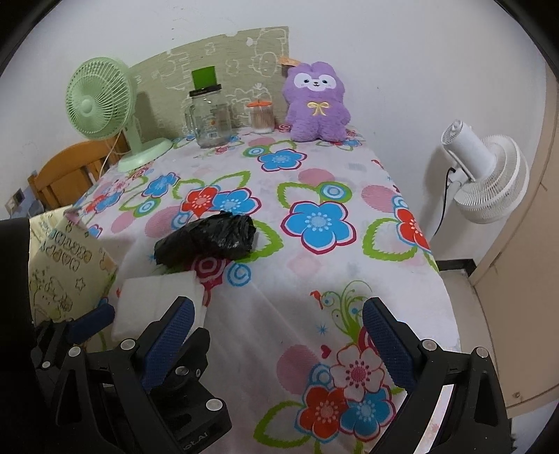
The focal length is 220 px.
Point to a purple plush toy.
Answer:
[316,103]

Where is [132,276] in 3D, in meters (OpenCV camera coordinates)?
(-0.164, 0.042, 0.200)

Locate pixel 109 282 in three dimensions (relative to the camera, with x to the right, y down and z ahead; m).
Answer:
(-0.200, 0.051, 0.195)

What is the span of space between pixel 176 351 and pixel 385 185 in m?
0.319

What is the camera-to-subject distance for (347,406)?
0.108 meters

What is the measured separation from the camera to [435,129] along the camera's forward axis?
18.12 inches

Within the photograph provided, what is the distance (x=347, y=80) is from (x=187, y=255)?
0.548m

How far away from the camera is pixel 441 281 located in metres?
0.166

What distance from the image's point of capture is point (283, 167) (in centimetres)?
33.6

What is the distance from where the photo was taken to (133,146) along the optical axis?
0.448 m

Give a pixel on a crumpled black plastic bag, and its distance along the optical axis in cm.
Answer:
[209,240], 18.7 cm

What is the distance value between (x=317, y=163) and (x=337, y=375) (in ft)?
1.009

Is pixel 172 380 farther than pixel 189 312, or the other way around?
pixel 189 312

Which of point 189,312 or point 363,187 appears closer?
point 189,312

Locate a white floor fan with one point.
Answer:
(489, 174)

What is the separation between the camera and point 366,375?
0.400 feet

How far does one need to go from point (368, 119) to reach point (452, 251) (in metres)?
0.840

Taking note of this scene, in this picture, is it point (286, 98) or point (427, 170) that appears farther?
point (427, 170)

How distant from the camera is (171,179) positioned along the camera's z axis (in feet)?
1.164

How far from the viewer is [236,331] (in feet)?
0.511
